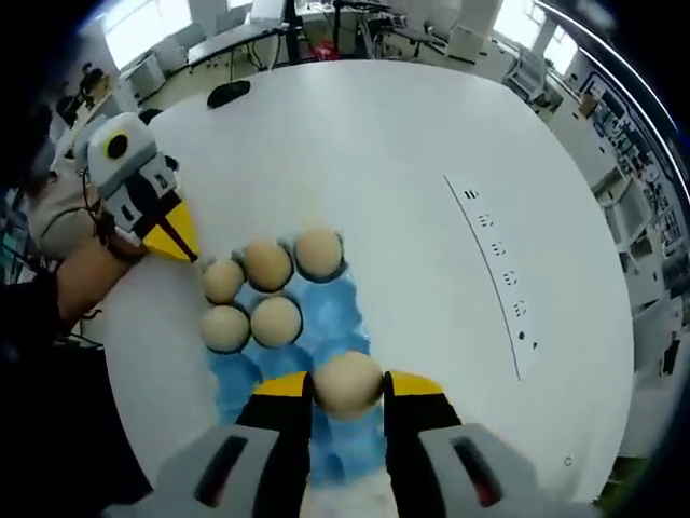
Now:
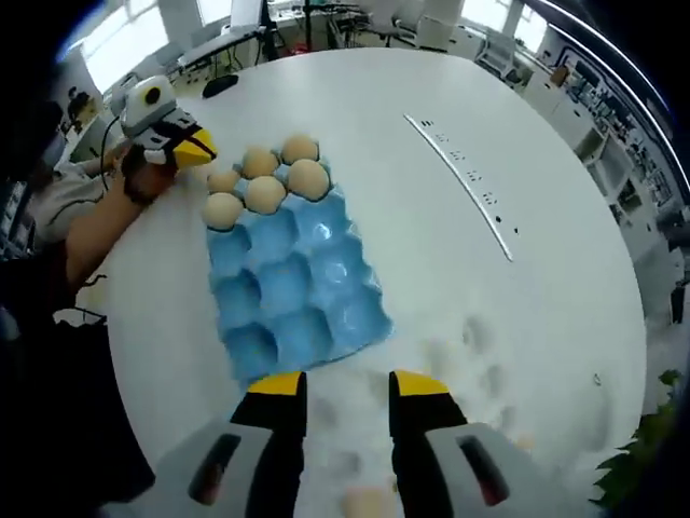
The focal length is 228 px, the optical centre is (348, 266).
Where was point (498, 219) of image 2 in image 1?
[521, 336]
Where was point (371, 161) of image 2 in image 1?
[403, 256]
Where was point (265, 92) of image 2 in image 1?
[281, 112]
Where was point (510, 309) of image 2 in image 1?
[504, 424]
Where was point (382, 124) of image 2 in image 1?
[421, 193]
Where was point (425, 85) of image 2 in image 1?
[470, 128]
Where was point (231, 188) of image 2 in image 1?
[232, 296]
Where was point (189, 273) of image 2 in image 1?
[190, 366]
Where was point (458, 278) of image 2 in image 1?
[465, 404]
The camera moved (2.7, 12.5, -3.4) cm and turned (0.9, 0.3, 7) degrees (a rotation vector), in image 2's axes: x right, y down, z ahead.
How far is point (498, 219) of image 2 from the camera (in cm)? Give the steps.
Same point in image 1: (521, 336)
Lens distortion: too large to triangulate
Depth ≈ 25.4 cm
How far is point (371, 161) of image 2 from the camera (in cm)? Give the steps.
Same point in image 1: (403, 256)
Lens distortion: too large to triangulate
Depth ≈ 27.8 cm
